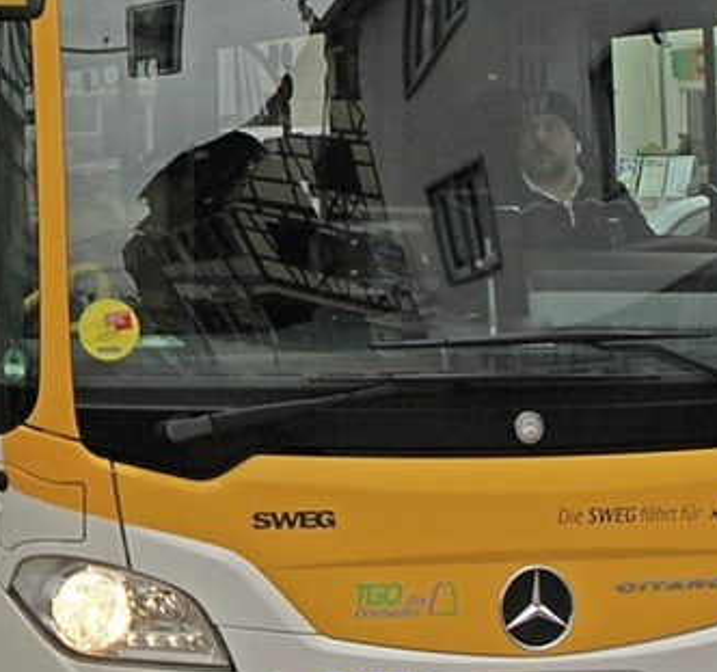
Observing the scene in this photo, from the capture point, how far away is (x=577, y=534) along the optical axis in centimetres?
487

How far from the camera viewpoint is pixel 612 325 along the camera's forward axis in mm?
4908

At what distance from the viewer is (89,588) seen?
471cm

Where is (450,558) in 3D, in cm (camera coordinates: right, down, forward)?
(21, 52, 478)

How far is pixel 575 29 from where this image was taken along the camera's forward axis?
4.99 metres

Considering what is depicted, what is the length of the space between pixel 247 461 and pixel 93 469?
0.35 metres

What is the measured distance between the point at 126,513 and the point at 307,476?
422mm

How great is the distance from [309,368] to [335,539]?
15.6 inches

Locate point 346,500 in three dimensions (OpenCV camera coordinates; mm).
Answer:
(-27, 377, 4707)

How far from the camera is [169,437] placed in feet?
15.3

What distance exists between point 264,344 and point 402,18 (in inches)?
33.6

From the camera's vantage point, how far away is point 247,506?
4681 millimetres

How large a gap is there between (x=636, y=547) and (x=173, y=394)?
1176 mm

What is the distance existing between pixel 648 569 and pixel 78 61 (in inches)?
71.6

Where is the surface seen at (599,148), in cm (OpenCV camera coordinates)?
(59, -46, 501)

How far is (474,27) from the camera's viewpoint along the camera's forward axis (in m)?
4.89

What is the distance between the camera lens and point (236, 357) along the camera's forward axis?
4694 mm

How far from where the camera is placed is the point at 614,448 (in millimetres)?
4889
